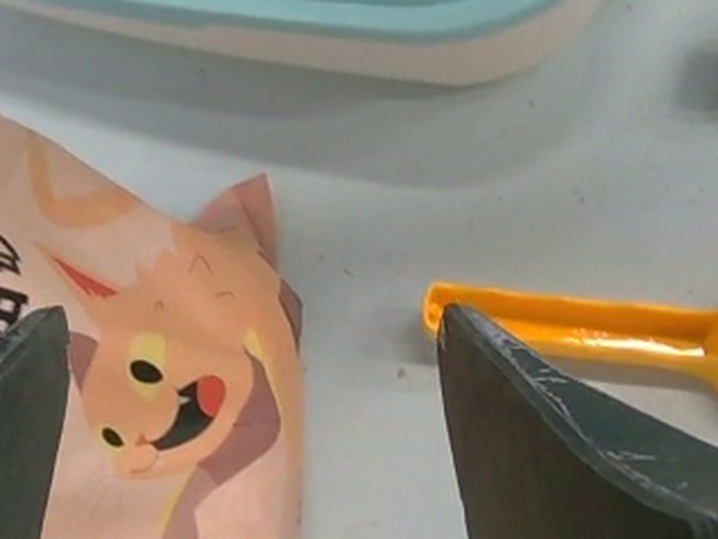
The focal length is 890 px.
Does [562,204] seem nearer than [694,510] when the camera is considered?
No

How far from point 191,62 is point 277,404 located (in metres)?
0.247

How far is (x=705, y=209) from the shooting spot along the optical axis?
1.282ft

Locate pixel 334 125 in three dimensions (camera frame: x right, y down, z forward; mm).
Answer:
(-12, -75, 458)

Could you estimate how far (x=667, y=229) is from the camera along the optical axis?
392mm

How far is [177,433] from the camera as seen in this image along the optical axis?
0.999 ft

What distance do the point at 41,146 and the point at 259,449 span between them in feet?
0.454

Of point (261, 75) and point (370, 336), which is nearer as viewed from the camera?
point (370, 336)

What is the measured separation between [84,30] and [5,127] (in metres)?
0.264

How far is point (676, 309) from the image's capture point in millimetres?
360

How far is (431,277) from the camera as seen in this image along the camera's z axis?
415 millimetres

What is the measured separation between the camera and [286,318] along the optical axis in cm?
37.1

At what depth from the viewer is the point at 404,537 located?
1.247 feet

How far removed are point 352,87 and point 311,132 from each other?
0.106 feet

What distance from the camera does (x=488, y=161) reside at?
42.7cm

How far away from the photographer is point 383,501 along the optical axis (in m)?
0.387

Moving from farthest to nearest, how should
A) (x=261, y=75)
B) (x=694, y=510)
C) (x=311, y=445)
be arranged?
(x=261, y=75)
(x=311, y=445)
(x=694, y=510)

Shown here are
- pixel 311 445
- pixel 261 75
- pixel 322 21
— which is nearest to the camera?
pixel 322 21

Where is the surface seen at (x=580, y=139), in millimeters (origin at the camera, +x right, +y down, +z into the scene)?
(103, -61, 417)

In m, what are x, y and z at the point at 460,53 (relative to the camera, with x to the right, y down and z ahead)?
(0.044, -0.093, 0.381)

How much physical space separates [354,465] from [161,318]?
0.415ft

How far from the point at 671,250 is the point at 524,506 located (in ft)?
0.997
